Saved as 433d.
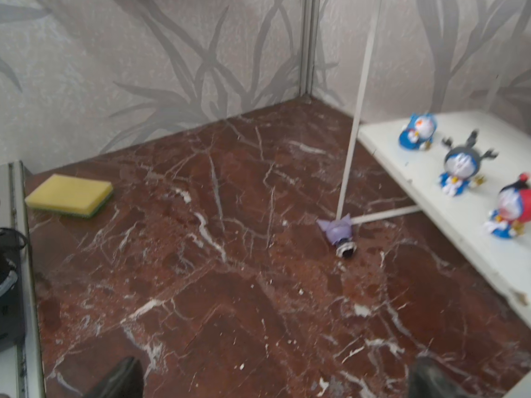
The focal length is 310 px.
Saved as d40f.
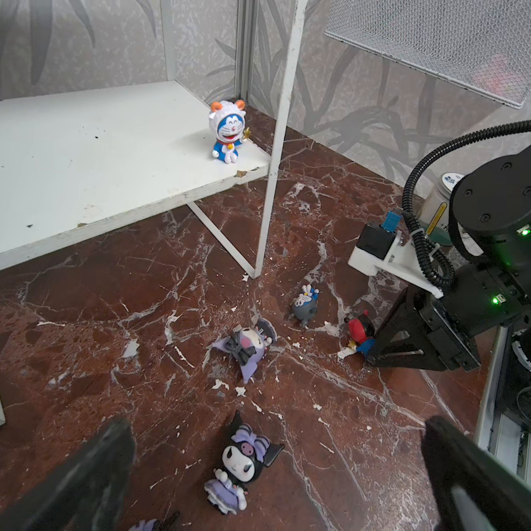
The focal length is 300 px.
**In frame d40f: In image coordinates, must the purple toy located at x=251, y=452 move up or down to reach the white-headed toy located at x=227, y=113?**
up

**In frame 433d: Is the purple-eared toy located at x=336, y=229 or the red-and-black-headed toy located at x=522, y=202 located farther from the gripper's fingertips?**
the purple-eared toy

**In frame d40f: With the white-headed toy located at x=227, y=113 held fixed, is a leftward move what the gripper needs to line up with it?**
yes

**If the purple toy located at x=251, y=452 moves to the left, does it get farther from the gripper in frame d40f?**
yes

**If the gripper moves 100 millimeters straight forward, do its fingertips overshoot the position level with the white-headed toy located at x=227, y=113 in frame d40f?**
no

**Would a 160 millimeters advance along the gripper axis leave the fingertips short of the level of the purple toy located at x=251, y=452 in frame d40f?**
no

